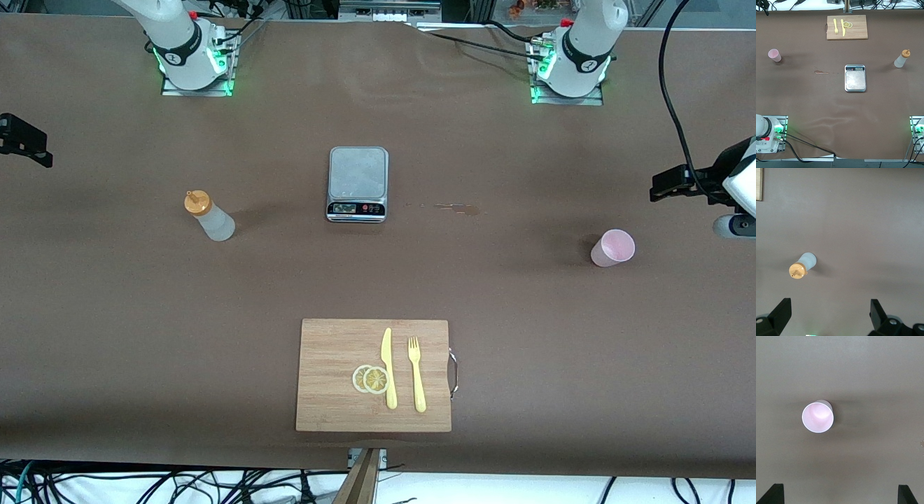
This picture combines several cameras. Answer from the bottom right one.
Input: Based on the hand-eye camera, up or down to aim at the cup at (818, 417)? Tell me briefly.
Output: Up, toward the cup at (818, 417).
Input: How much further along its pointing direction must the tool tip go to reach the level of the cup at (818, 417)? Give it in meters. Tell me briefly.
Output: 0.385 metres.
Input: Does aligning the hand with the cup at (818, 417) involve moving right? True or false?
Output: False.
